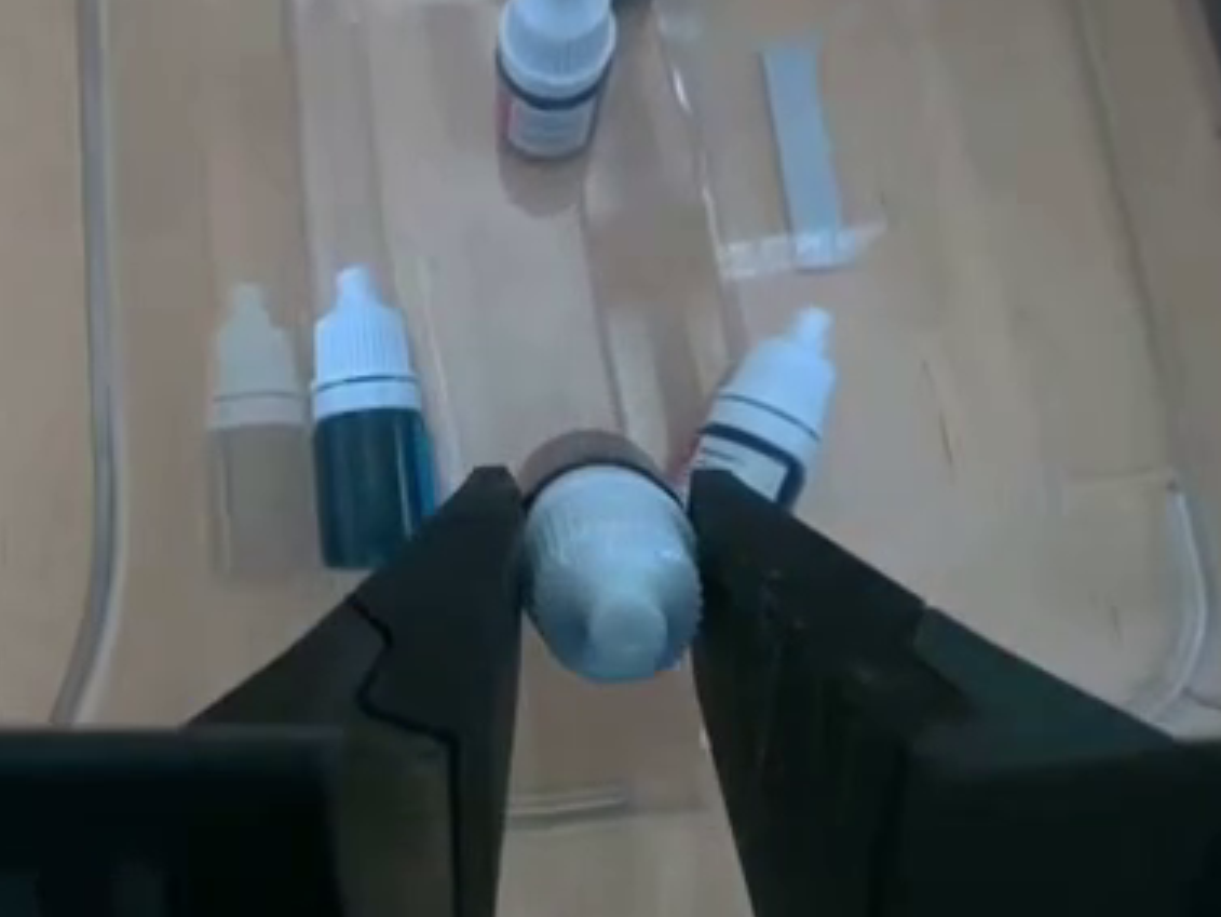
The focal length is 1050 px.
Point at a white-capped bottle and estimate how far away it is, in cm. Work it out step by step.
Position in the image: (762, 435)
Edge pixels: (723, 387), (824, 423)
Size in the image = √((824 - 723)² + (423 - 387)²) = 107 px
Real size ≈ 1.6 cm
Distance from the camera = focal length · real size / size in the image = 1050 · 1.6 / 107 = 15.7 cm
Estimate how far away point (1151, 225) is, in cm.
17.9
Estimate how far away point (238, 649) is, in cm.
16.8
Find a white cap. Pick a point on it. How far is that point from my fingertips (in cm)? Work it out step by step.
Where the fingertips would meet: at (594, 550), depth ≈ 10.9 cm
White cap: at (558, 4), depth ≈ 13.4 cm
Forward = object depth - fingertip depth = 13.4 - 10.9 = 2.5 cm
Right of the fingertips ≈ -0.2 cm
Down from the fingertips ≈ -6.5 cm
Straight-line distance = √(forward² + right² + down²) = √(2.5² + (-0.2)² + (-6.5)²) = 7.0 cm
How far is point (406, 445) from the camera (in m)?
0.158
